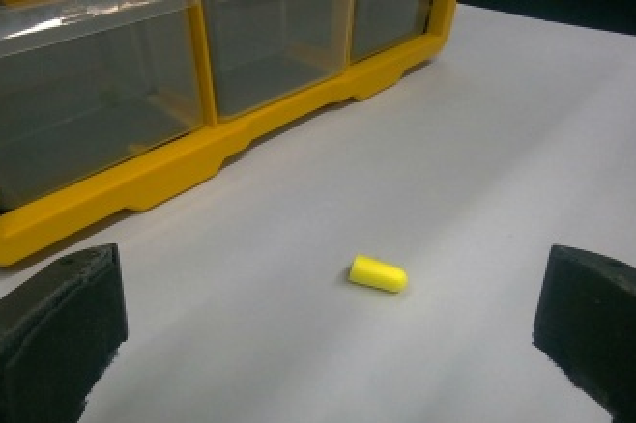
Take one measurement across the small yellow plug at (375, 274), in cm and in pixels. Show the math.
True size ≈ 2.5 cm
Opposite edges: (351, 267), (407, 283)
Size in pixels = √((407 − 351)² + (283 − 267)²) = 58 px
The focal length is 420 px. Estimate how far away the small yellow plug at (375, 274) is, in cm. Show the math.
Depth = focal length × true size / size in pixels = 420 × 2.5 / 58 = 18.1 cm
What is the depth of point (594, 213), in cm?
23.0
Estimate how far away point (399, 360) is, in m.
0.166
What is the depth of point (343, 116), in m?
0.310
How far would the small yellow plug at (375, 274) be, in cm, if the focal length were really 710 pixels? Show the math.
Depth = focal length × true size / size in pixels = 710 × 2.5 / 58 = 30.6 cm
